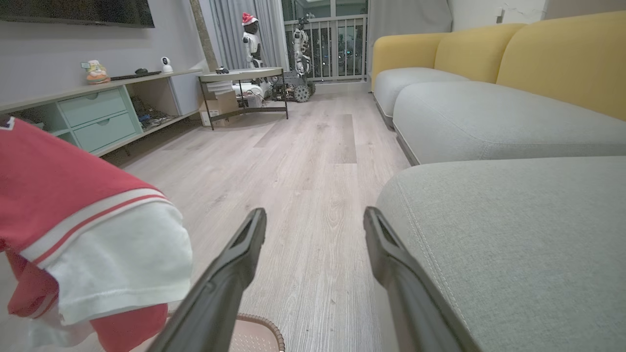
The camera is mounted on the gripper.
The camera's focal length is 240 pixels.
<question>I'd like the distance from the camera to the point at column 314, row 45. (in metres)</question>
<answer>3.758 m</answer>
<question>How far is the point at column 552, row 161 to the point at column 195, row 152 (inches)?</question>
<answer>74.2 in</answer>
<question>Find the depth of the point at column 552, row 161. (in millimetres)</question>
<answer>482 mm</answer>
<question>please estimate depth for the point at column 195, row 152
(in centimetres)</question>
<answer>179.7 cm</answer>
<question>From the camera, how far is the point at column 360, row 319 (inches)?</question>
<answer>23.7 in</answer>
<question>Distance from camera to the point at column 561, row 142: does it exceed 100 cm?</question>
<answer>no</answer>
